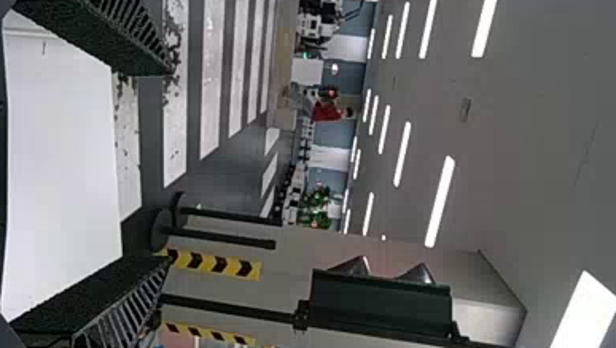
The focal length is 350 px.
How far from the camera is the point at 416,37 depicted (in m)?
6.707

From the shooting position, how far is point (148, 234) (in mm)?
2415

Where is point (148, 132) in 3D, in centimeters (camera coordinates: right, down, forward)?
(-104.6, -27.2, 221.8)

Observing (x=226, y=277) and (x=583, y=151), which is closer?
(x=583, y=151)

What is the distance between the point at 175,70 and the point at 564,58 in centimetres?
273.7

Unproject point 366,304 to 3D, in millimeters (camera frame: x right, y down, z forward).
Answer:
(297, 664, 1780)

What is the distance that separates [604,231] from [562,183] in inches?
17.35

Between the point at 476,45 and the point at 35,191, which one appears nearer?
the point at 35,191

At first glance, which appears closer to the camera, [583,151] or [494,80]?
[583,151]

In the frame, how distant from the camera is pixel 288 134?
35.900 ft

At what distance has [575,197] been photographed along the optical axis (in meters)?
2.155

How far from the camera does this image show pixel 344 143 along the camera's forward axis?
1485.9 cm

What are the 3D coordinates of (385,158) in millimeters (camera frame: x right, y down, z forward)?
(1811, -378, 8142)

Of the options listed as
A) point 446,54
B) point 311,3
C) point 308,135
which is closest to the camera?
point 446,54

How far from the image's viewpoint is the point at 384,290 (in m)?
1.790

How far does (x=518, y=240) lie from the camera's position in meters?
2.675

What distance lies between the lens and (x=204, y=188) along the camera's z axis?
3521 millimetres

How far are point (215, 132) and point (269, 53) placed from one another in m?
2.936

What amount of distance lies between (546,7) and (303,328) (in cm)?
294.8

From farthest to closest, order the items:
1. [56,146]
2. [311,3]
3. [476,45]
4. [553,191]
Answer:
[311,3] > [476,45] > [553,191] > [56,146]

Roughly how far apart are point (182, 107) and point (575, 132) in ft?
8.959

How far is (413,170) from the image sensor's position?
5.747 metres

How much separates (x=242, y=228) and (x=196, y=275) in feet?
2.417
